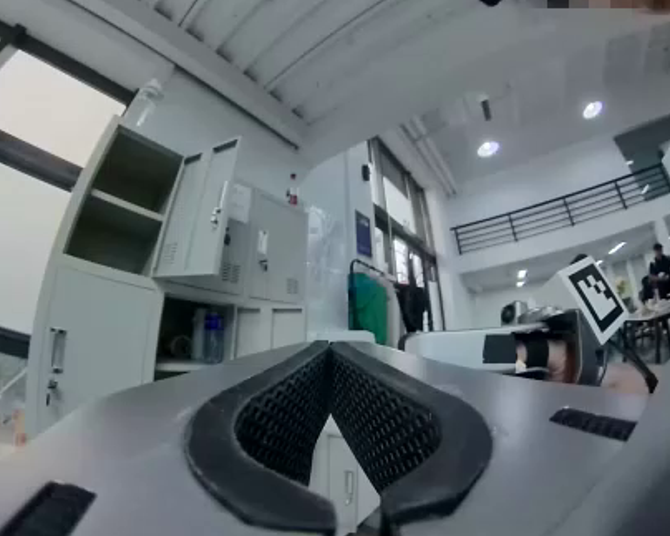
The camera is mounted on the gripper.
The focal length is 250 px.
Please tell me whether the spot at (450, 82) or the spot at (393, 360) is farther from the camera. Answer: The spot at (450, 82).
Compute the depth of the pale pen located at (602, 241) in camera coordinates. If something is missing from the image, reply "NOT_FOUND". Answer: NOT_FOUND
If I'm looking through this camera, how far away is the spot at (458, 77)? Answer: 1.23 meters.
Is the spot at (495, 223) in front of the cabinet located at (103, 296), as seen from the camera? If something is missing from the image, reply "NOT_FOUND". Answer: Nope.
